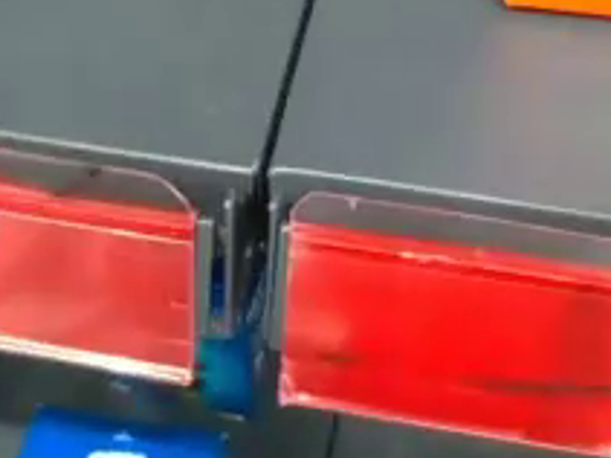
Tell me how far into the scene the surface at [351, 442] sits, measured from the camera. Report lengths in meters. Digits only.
0.595

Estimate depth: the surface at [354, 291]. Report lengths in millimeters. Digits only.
192

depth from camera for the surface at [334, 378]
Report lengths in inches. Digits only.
8.1

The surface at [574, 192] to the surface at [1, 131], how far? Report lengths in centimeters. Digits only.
11.9

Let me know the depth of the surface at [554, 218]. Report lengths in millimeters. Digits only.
187

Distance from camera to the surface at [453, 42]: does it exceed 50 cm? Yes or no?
No.

